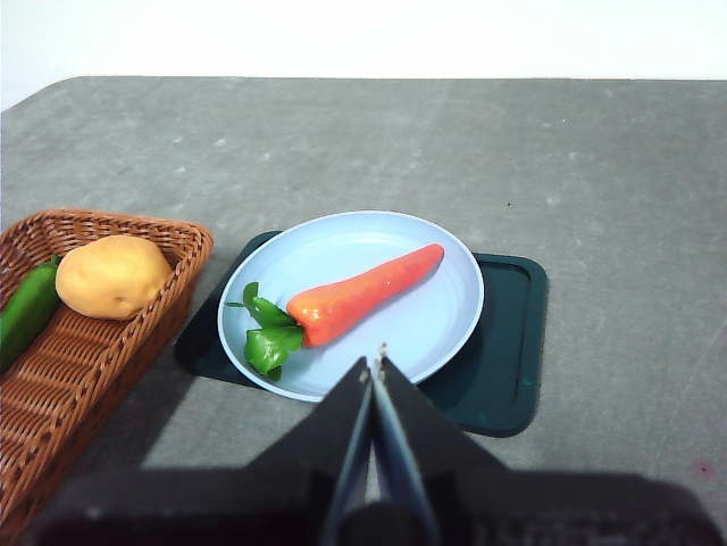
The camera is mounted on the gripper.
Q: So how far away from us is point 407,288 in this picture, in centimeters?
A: 40.0 cm
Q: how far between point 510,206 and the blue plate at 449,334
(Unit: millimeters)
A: 181 mm
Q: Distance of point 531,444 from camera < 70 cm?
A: Yes
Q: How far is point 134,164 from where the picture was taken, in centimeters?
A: 63.5 cm
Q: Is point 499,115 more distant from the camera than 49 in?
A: No
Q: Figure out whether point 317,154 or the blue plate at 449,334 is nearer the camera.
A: The blue plate at 449,334
